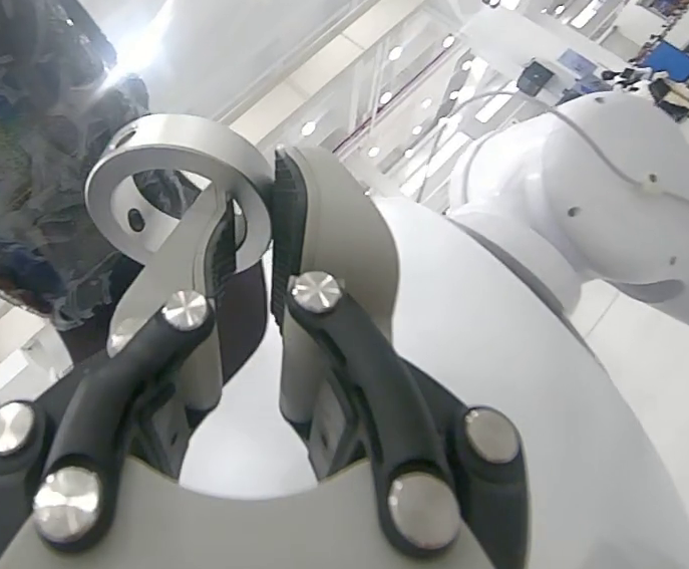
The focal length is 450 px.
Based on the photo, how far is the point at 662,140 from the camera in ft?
1.007

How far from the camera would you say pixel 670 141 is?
309 mm

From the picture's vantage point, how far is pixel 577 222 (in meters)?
0.300

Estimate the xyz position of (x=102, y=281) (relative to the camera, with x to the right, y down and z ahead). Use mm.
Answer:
(-135, -1, 238)

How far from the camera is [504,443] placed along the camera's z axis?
78 mm

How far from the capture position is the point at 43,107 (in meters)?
0.189

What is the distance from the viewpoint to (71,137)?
7.84 inches

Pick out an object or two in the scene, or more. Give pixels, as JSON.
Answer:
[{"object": "plain silver metal ring", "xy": [187, 137]}]

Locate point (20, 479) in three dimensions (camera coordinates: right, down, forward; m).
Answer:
(-0.046, 0.027, 0.065)

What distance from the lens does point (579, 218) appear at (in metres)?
0.299

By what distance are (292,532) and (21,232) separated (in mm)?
218

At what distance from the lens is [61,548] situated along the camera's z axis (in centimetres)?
5.7

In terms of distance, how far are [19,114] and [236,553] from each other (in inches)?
8.71
